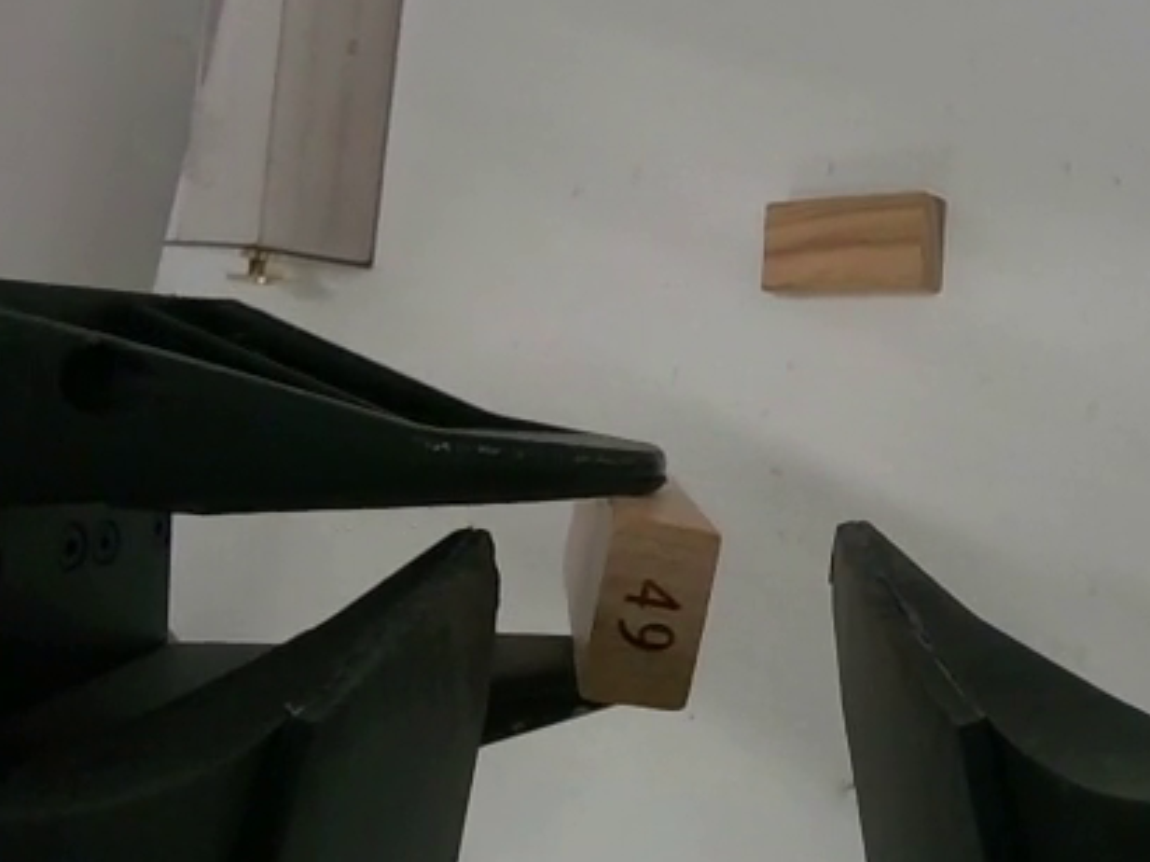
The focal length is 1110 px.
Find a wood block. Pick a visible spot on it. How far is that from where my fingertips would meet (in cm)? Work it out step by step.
Where the fingertips would meet: pixel (663, 548), depth ≈ 14.9 cm
Wood block: pixel (829, 244), depth ≈ 35.2 cm
Forward = object depth − fingertip depth = 35.2 − 14.9 = 20.3 cm
Right of the fingertips ≈ 4.6 cm
Down from the fingertips ≈ -7.0 cm
Straight-line distance = √(forward² + right² + down²) = √(20.3² + 4.6² + (-7.0)²) = 22.0 cm
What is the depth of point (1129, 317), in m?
0.302
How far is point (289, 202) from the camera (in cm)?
51.4
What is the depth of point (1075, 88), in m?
0.315
